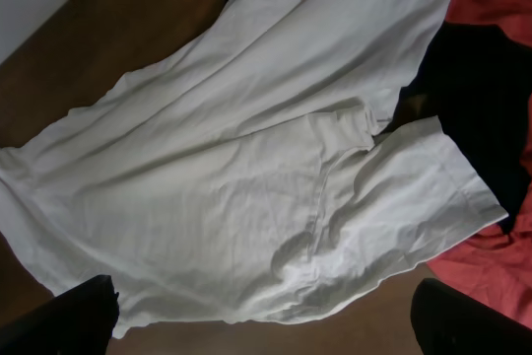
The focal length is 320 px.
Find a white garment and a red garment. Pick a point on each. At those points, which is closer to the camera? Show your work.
White garment: at (211, 187), depth ≈ 39.8 cm
Red garment: at (515, 269), depth ≈ 30.6 cm
Depths: 30.6 < 39.8
Closer: red garment
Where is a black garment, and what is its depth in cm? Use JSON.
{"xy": [482, 72], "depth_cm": 29.1}
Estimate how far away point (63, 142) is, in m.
0.452
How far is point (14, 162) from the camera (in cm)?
47.3
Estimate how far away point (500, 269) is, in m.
0.318
